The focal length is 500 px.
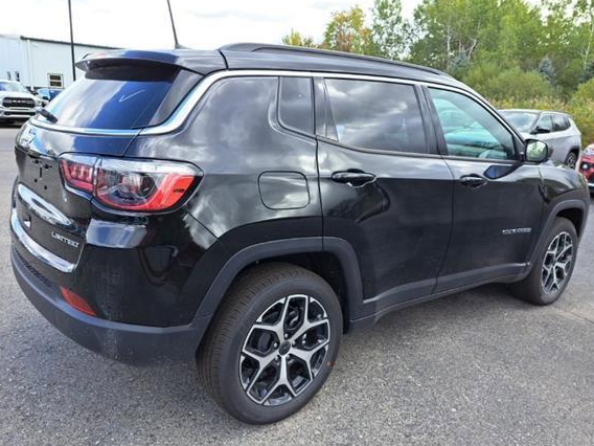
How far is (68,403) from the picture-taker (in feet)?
8.74

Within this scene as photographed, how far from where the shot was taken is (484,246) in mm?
3525

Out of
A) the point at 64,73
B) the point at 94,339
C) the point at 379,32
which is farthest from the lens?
the point at 379,32

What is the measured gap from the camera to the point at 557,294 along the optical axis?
14.3 feet

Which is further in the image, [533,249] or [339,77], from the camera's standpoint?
[533,249]

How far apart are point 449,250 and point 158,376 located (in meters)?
1.98

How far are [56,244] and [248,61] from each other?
126 cm

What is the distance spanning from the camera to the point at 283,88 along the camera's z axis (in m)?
2.52

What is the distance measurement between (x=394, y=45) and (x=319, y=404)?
226ft

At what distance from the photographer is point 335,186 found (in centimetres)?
257

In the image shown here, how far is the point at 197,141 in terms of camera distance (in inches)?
85.2

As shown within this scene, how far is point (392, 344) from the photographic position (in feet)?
11.5

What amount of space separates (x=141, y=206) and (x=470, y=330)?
273 cm

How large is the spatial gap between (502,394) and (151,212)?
7.41 feet

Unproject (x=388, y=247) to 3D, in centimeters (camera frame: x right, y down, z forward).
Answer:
(52, 14, 289)

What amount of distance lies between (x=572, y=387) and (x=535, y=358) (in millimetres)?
352

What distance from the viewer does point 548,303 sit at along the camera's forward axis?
428 cm

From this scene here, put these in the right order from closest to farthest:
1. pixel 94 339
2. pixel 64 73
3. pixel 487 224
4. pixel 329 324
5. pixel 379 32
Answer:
1. pixel 94 339
2. pixel 329 324
3. pixel 487 224
4. pixel 64 73
5. pixel 379 32

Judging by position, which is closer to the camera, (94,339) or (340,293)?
(94,339)

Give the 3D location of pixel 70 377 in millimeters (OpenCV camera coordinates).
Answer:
(-1321, 900, 2898)

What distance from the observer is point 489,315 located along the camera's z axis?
4.06 meters

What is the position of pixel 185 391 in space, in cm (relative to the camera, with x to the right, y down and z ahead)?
(-64, 96, 285)
